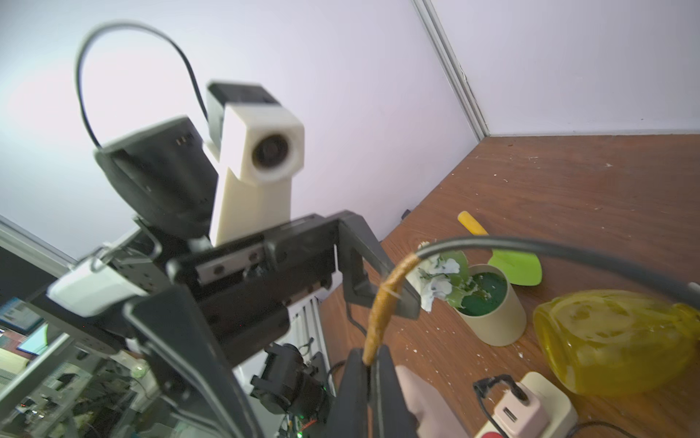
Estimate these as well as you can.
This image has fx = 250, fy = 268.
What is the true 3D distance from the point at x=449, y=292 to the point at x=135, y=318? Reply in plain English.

Around 29.6 centimeters, point to point.

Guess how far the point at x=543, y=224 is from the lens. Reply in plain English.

The camera is 42.3 centimeters from the point at x=543, y=224.

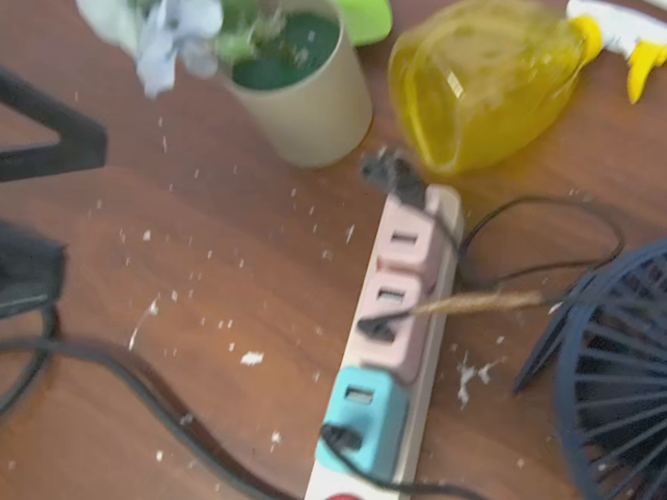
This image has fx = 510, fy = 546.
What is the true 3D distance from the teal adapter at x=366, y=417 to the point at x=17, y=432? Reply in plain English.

Around 26.5 centimeters, point to point.

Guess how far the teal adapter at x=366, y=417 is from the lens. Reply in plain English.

The camera is 21.7 centimeters from the teal adapter at x=366, y=417.

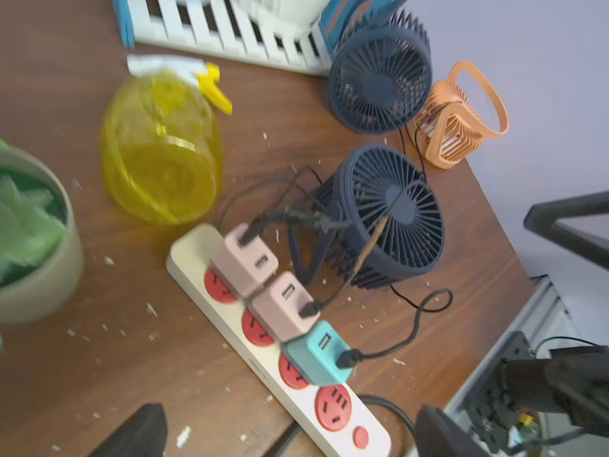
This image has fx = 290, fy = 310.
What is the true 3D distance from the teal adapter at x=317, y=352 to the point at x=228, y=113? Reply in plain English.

Around 25.5 centimeters, point to point.

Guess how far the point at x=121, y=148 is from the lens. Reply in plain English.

The camera is 20.1 centimeters from the point at x=121, y=148.

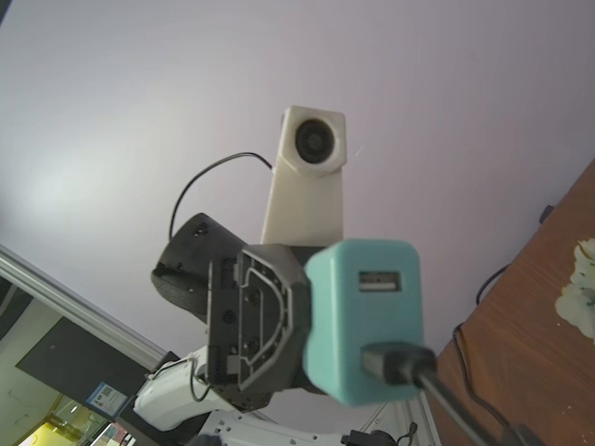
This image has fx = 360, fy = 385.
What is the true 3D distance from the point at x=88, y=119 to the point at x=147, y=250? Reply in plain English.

Around 23.2 centimeters, point to point.

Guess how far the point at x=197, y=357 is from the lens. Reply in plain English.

The camera is 40.3 centimeters from the point at x=197, y=357.

